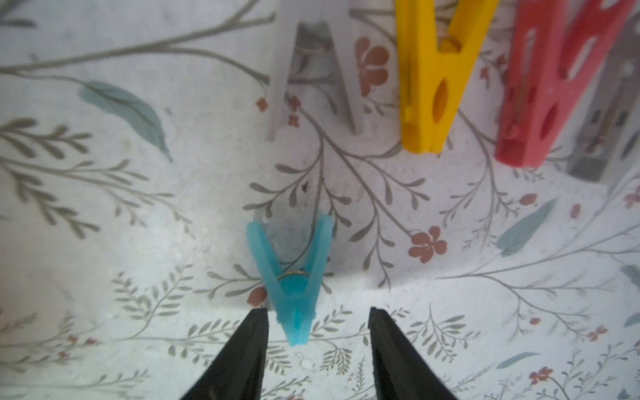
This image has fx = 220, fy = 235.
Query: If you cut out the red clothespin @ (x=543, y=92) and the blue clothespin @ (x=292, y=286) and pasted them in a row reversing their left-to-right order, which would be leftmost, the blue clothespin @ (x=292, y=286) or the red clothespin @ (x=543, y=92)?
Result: The red clothespin.
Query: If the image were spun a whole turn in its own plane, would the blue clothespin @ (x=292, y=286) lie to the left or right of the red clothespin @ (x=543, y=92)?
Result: Left.
